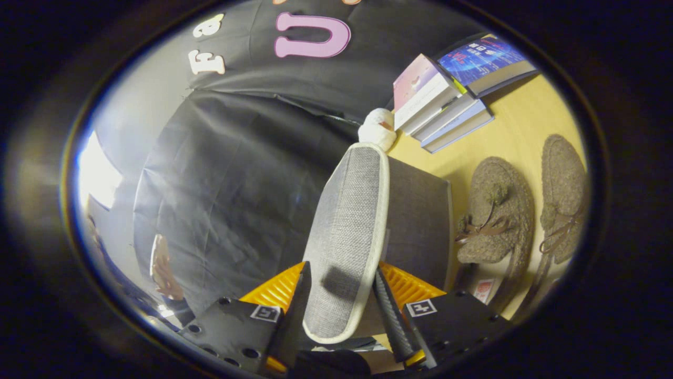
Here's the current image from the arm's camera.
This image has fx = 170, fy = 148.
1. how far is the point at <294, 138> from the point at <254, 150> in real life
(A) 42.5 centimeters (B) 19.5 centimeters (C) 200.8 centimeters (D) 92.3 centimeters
B
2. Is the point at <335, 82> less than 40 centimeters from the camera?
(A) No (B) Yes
A
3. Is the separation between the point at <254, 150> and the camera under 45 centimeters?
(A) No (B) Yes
A
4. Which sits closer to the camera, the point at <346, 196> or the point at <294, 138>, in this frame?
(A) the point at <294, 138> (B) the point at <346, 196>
B
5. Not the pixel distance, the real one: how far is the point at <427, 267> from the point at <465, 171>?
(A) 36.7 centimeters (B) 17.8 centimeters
B
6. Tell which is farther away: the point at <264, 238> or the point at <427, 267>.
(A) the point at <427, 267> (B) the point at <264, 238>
B
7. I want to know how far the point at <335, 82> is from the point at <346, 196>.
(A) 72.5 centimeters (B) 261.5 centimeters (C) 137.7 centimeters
A
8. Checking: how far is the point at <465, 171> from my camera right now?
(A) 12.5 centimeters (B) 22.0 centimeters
B
